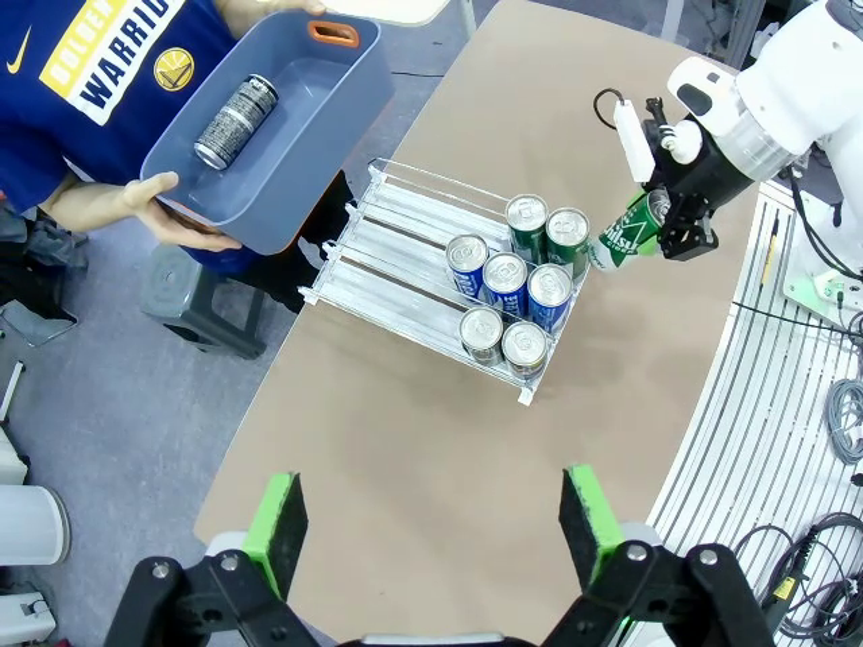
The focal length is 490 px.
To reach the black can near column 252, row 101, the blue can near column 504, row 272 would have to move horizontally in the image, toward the left.
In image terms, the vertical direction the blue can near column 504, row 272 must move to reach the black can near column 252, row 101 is up.
